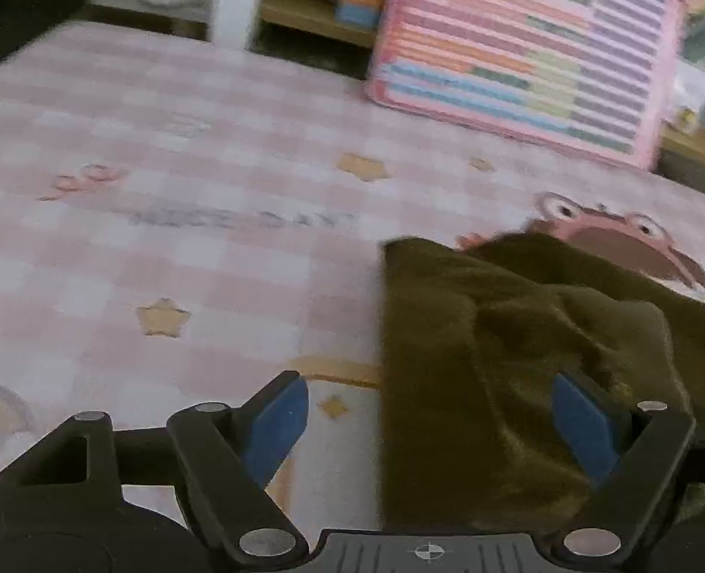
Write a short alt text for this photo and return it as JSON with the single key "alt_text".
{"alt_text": "A gripper with blue pads over an olive-green cloth item on a pink and white checked surface"}
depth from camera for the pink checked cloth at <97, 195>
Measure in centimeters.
31.6
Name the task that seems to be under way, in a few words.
Handling or folding a cloth item
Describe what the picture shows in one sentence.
A black gripper with blue finger pads is held over a dark olive-green piece of fabric lying on a pink and white checked surface decorated with stars and a cartoon crab, with a colourful striped board at the back.
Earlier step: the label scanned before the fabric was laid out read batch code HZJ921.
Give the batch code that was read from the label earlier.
The batch code read from the label was HZJ921.
